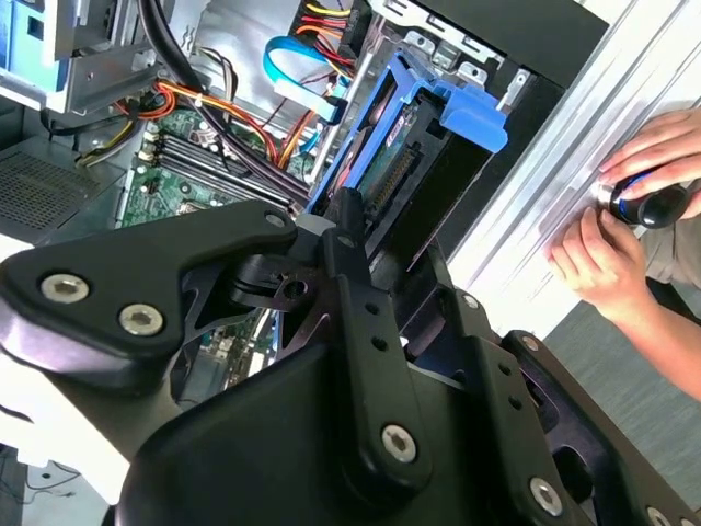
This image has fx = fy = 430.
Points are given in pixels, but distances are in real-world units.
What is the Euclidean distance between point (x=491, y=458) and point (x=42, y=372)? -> Just about 7.3 cm.
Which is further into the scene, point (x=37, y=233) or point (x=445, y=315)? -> My answer is point (x=37, y=233).
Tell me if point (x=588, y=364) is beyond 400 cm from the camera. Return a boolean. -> False
